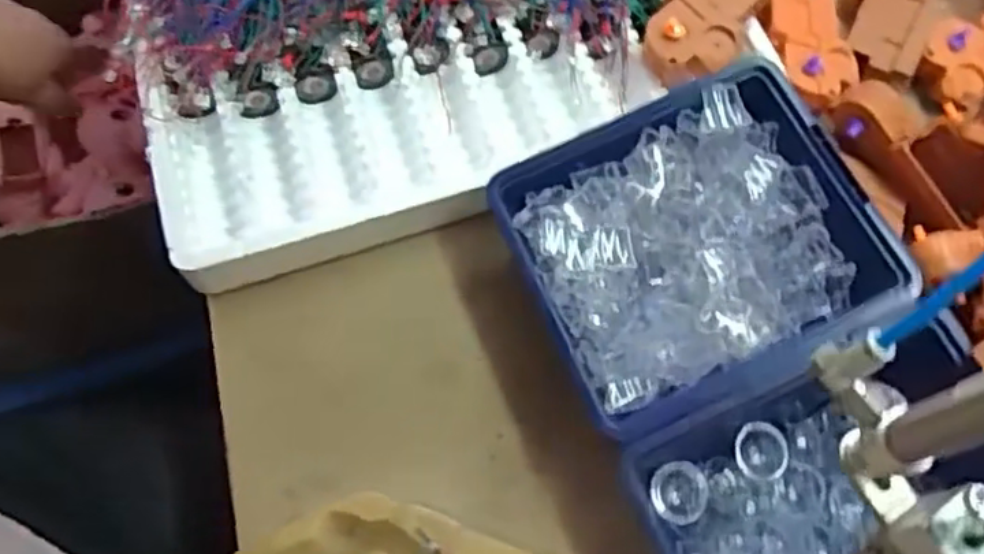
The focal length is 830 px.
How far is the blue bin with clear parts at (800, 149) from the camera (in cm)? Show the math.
Edge pixels: (541, 315), (850, 170)
Real size ≈ 17.1 cm
Size in pixels = sqrt((850 - 541)^2 + (315 - 170)^2) = 341 px
Distance = focal length * real size / size in pixels = 830 * 17.1 / 341 = 41.6 cm
